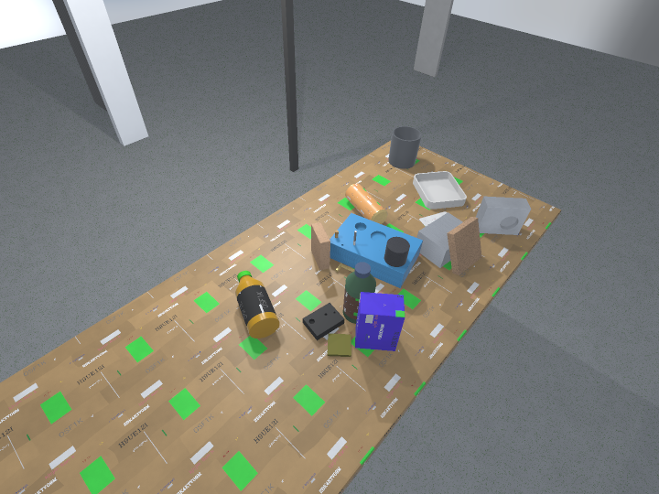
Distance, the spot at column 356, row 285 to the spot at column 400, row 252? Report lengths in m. about 0.147 m
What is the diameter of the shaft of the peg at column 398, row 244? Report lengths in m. about 0.050 m
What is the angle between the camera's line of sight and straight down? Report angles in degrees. about 44 degrees
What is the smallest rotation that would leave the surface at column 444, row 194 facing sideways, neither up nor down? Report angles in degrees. about 90 degrees
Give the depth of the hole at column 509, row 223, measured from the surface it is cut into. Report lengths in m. about 0.012 m
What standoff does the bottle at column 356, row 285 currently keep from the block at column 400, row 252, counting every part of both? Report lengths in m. about 0.077 m
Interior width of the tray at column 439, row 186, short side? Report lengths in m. about 0.109 m
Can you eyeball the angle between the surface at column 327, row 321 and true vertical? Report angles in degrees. about 90 degrees
